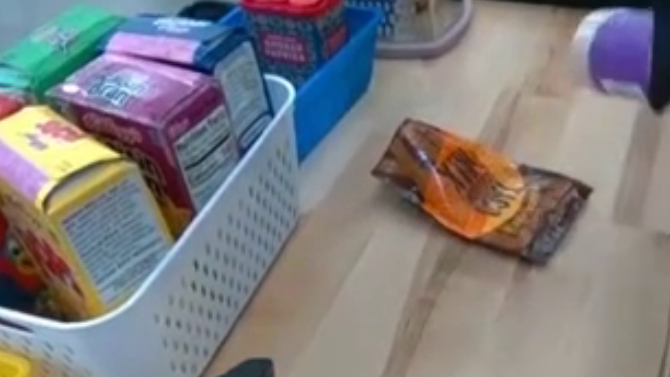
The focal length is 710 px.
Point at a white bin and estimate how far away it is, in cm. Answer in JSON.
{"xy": [123, 360], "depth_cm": 29.9}
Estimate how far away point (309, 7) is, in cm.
46.7
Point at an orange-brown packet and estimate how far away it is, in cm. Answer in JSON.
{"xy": [506, 204], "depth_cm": 43.1}
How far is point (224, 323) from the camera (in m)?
0.363
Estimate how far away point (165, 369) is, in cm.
31.9
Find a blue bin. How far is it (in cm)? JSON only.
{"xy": [338, 84], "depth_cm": 49.6}
